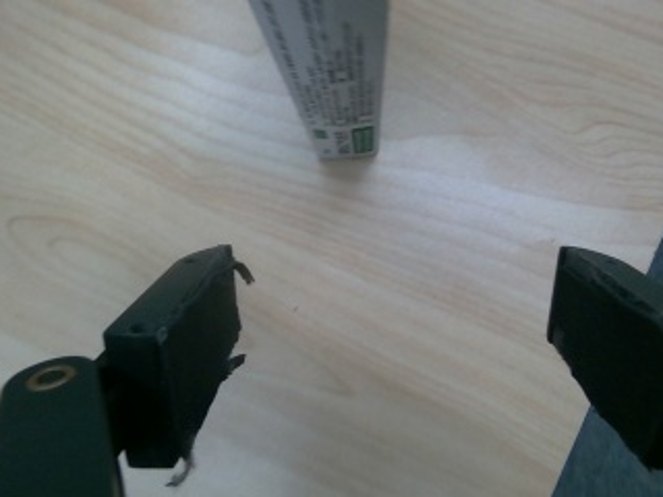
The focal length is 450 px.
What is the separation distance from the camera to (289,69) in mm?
118

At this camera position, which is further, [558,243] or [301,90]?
[558,243]

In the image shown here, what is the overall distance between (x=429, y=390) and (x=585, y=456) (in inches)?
31.72

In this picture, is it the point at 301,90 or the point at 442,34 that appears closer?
the point at 301,90

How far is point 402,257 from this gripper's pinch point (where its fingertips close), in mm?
93

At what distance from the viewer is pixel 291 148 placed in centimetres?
20.8

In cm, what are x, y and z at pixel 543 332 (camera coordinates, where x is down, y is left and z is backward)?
(3.8, -9.6, -19.7)

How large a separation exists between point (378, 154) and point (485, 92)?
5.8 cm

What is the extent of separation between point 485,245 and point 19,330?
215 millimetres

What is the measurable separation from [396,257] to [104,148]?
0.470ft

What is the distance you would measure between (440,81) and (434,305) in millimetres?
103

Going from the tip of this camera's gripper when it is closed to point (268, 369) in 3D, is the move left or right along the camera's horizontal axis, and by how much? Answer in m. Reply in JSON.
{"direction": "left", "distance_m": 0.043}

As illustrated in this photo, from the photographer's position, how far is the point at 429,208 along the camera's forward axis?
0.20m

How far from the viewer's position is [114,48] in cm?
21.4

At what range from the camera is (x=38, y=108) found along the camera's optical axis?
0.706ft

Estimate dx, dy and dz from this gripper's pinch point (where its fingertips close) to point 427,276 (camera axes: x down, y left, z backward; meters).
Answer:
(0.006, -0.028, -0.090)

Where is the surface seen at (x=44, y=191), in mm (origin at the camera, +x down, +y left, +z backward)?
(-26, 131, -213)

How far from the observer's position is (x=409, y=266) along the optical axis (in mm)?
202

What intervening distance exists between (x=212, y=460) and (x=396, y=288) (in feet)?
0.37

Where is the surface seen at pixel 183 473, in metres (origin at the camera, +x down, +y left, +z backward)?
(0.100, 0.065, -0.202)

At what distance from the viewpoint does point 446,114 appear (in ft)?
0.67

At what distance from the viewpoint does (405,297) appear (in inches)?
7.95

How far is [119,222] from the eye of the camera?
0.21 m

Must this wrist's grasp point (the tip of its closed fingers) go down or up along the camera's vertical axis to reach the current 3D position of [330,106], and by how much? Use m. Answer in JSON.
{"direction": "up", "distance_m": 0.052}

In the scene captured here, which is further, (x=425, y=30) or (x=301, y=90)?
(x=425, y=30)
